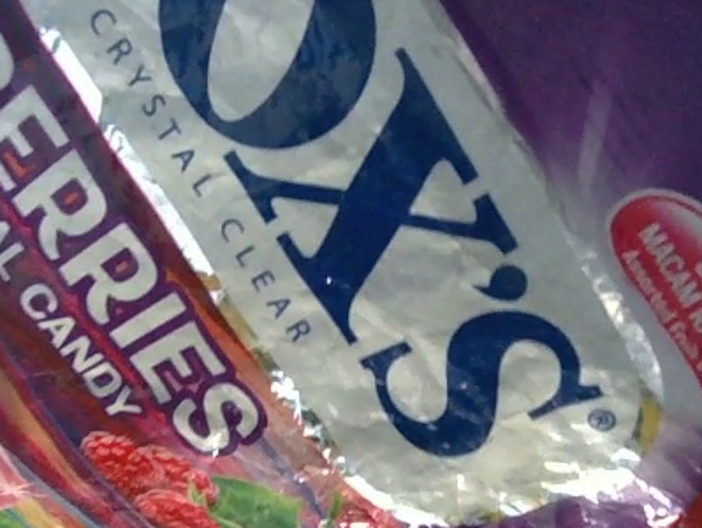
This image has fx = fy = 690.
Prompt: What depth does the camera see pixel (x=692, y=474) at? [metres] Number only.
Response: 0.070

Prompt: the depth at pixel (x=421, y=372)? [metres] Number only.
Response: 0.068

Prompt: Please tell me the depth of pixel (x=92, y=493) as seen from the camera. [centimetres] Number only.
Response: 8.7

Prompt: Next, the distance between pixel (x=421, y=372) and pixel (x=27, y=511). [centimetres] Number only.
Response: 6.5

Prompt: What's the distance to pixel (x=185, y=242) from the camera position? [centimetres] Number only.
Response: 6.7

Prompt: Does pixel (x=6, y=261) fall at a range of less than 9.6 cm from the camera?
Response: yes

